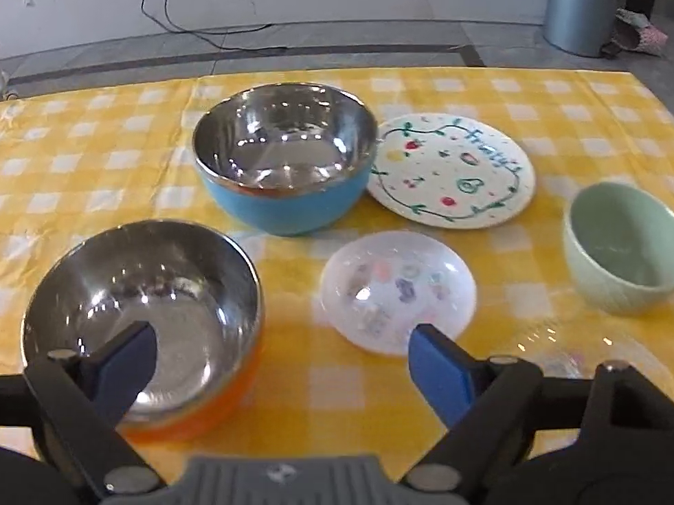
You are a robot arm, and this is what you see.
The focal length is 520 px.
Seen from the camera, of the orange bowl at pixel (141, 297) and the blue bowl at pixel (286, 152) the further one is the blue bowl.
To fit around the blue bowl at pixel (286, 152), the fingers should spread 12.0 cm.
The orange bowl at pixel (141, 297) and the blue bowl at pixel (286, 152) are 15.6 cm apart.
